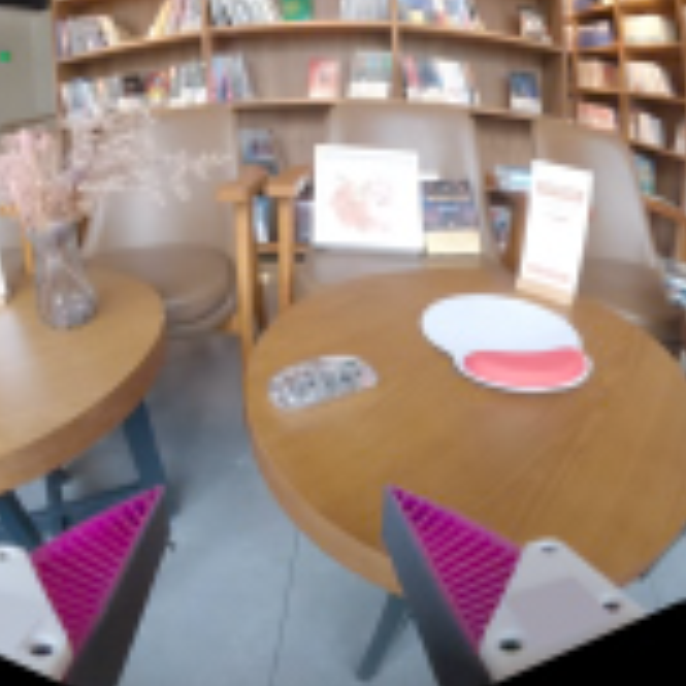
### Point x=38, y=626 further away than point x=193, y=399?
no

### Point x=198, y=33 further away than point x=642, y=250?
yes

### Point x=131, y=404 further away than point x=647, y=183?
no

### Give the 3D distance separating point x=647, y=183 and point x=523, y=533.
I get 11.5 ft.

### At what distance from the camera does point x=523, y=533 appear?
That's 1.0 ft.

